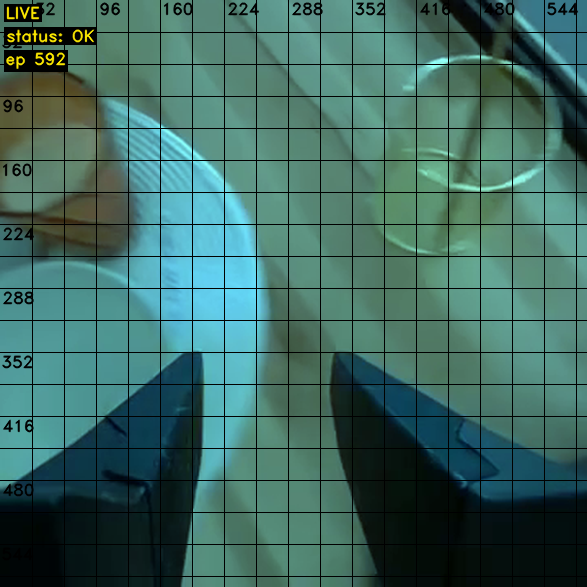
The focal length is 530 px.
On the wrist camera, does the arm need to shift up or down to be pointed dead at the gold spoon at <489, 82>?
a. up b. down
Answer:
a. up
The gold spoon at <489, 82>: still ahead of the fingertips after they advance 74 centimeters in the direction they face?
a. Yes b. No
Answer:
b. No
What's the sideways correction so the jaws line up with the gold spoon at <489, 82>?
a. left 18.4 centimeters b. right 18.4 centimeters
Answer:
b. right 18.4 centimeters
